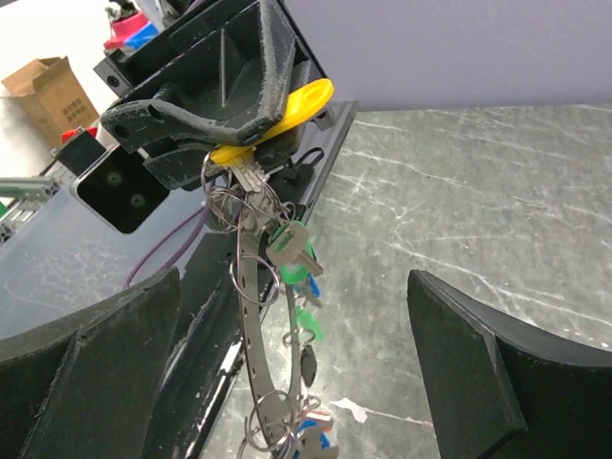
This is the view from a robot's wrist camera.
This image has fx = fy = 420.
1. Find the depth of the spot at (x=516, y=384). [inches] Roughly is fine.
Approximately 3 in.
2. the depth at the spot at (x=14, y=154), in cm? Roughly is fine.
It's 241 cm away.
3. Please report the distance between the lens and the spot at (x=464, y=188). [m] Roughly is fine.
The camera is 0.53 m from the spot at (x=464, y=188).
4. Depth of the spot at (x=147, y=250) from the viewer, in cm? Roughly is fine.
Roughly 59 cm from the viewpoint.
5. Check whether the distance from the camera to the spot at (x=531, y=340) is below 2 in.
no
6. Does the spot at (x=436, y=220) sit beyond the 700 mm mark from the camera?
no
